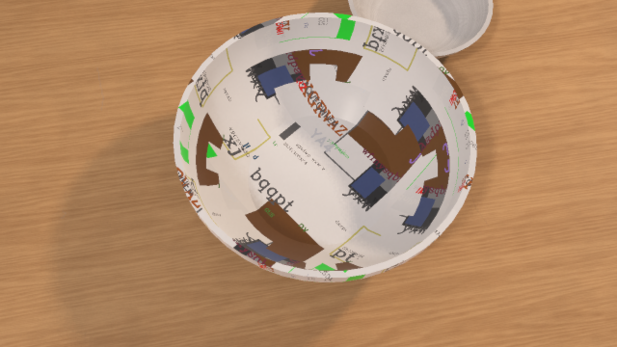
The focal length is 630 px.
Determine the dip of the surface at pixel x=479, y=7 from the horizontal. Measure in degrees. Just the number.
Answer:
60
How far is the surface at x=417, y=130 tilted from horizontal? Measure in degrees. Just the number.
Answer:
52
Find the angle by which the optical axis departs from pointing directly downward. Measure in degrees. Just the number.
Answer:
26
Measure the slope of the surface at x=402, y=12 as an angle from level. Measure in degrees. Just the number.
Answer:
0
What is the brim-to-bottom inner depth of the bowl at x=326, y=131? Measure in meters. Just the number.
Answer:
0.06
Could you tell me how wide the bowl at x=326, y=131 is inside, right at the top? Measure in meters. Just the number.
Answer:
0.15
